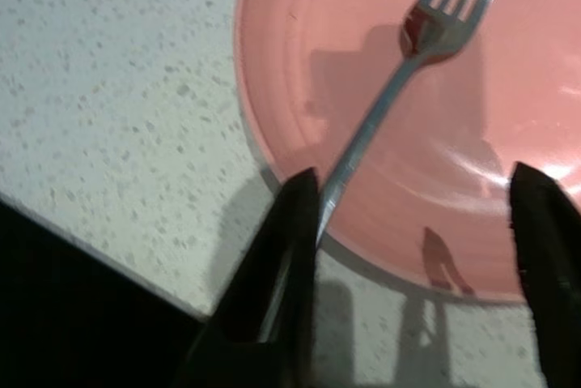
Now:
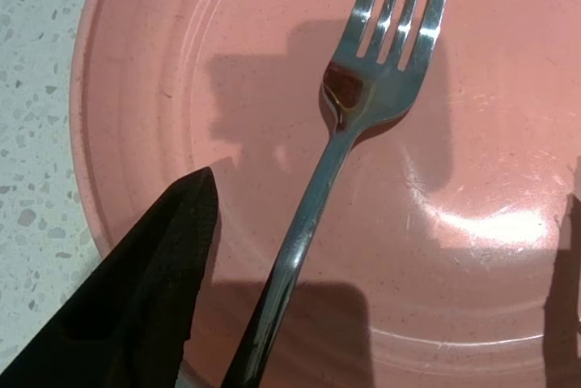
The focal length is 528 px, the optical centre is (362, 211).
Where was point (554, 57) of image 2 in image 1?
[576, 26]
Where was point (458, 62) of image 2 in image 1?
[503, 21]
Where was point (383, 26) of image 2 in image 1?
out of view
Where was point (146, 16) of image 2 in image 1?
out of view
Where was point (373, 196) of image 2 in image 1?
[426, 108]
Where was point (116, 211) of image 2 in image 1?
[253, 87]
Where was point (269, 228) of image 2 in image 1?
[350, 119]
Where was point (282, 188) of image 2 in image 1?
[363, 93]
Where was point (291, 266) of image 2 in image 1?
[362, 146]
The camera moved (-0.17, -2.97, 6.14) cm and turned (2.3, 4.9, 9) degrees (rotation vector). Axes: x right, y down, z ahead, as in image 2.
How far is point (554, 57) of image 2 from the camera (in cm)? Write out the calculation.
In image 1: (576, 26)
Lens distortion: small
Corrected for the turn = (576, 26) rotated by (-2.3, -4.9, -9) degrees = (494, 28)
Shift in x = 494 − 554 = -60 px
Pixels from centre = 494 − 362 = 132 px
Depth = (focal length × move right − pixels from centre × move ahead) / shift = (528 × (-0.17) − 132 × 6.14) / (-60) = (-89.76 − 810.48) / (-60) = -900.24 / (-60) = 15.0 cm
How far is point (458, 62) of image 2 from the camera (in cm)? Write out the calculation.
In image 1: (503, 21)
Lens distortion: small
Corrected for the turn = (503, 21) rotated by (-2.3, -4.9, -9) degrees = (426, 32)
Shift in x = 426 − 458 = -32 px
Pixels from centre = 426 − 362 = 64 px
Depth = (focal length × move right − pixels from centre × move ahead) / shift = (528 × (-0.17) − 64 × 6.14) / (-32) = (-89.76 − 392.96) / (-32) = -482.72 / (-32) = 15.1 cm
